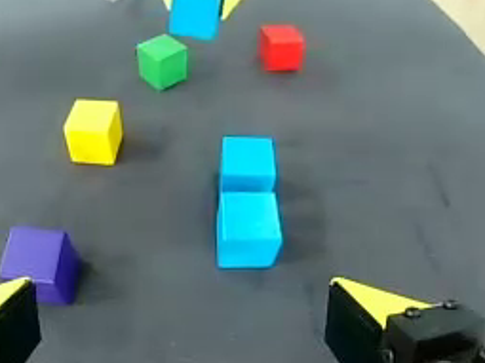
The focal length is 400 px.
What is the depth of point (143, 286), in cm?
20.2
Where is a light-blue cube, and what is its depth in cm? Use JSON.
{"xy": [250, 225], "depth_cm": 19.7}
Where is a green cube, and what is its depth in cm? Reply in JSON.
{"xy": [160, 54], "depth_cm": 30.9}
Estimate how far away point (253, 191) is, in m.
0.230
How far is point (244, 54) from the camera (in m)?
0.366
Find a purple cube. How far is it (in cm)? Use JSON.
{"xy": [38, 253], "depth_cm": 17.9}
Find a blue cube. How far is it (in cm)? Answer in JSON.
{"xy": [246, 166], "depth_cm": 22.7}
